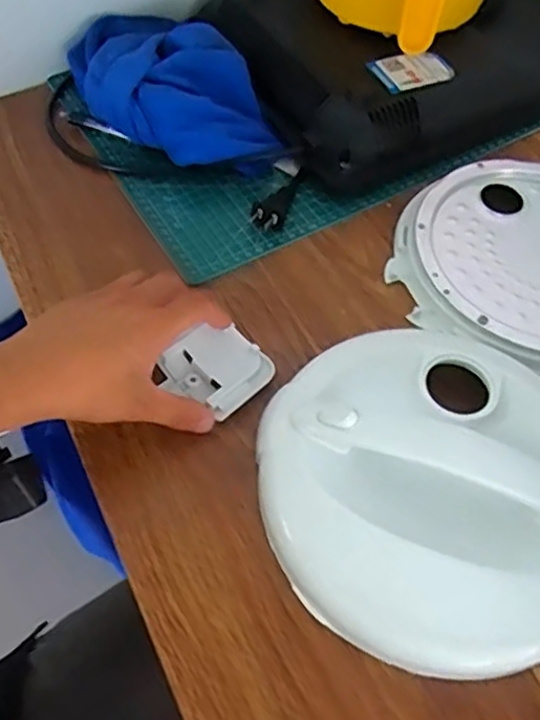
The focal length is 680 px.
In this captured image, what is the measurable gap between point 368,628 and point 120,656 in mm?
224

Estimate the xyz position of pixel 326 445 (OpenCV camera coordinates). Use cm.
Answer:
(3.3, 5.0, 41.5)

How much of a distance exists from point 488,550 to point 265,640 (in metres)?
0.128

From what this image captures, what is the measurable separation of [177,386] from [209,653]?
16.2 cm

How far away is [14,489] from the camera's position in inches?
14.34

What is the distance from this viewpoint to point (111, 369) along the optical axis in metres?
0.379

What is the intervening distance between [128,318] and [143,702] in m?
0.275

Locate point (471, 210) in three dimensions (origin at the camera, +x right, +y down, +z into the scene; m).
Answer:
(0.156, -0.119, 0.538)

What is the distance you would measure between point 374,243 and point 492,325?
11.1 cm

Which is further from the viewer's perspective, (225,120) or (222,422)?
(225,120)

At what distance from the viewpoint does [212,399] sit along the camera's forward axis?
443mm

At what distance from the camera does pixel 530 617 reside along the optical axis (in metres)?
0.371

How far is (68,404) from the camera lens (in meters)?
0.370

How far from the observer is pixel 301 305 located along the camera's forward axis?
1.642 feet

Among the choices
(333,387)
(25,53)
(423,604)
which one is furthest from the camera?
(25,53)

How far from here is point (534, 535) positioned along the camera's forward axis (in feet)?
1.279

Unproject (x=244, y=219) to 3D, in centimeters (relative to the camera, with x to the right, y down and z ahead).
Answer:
(-2.1, -11.6, 54.7)

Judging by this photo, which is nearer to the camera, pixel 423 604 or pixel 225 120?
pixel 423 604

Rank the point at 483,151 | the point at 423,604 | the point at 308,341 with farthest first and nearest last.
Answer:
the point at 483,151, the point at 308,341, the point at 423,604

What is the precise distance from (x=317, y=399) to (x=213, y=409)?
6.8 centimetres

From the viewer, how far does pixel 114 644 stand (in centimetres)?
52.6

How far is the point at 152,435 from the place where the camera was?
1.458 ft

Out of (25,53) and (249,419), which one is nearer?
(249,419)
